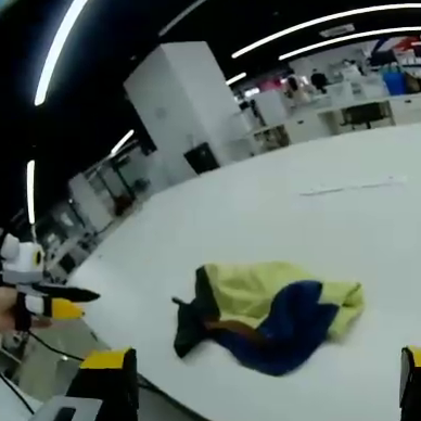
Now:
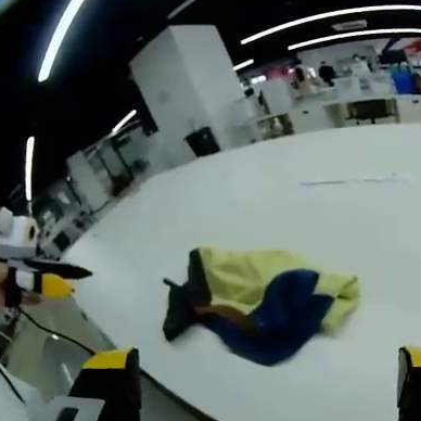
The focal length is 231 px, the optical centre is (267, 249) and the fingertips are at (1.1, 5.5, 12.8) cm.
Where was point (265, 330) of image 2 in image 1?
[272, 341]
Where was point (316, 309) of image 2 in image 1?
[321, 318]
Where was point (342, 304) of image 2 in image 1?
[347, 311]
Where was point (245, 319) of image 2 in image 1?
[254, 332]
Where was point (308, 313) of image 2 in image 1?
[314, 322]
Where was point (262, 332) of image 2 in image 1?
[269, 343]
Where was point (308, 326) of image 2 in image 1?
[315, 334]
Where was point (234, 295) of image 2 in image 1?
[242, 310]
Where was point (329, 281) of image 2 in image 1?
[333, 290]
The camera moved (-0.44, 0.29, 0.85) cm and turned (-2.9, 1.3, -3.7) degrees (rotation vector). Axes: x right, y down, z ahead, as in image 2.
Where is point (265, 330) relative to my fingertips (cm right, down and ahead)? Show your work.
Match in image 1: (272, 341)
Lens distortion: small
Without the rotation = (272, 341) rotated by (2.9, -1.3, 3.7) degrees = (261, 328)
Shift in x = 261 - 265 = -4 px, too small to triangulate
Depth ≈ 27.0 cm
Right of the camera ≈ -0.3 cm
Down from the camera ≈ 9.8 cm
From the fingertips = (right, down, depth) - fingertips = (-0.3, 9.8, 27.0) - (1.1, 5.5, 12.8) = (-1.4, 4.3, 14.2) cm
Between the fingers? no
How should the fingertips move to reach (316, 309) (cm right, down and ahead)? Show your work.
Match in image 1: (321, 318)
Lens distortion: small
Without the rotation = (321, 318) rotated by (2.9, -1.3, 3.7) degrees = (311, 308)
Shift in x = 311 - 316 = -5 px, too small to triangulate
Depth ≈ 27.9 cm
Right of the camera ≈ 6.2 cm
Down from the camera ≈ 7.5 cm
From the fingertips = (right, down, depth) - fingertips = (6.2, 7.5, 27.9) - (1.1, 5.5, 12.8) = (5.1, 2.0, 15.1) cm
Between the fingers? no
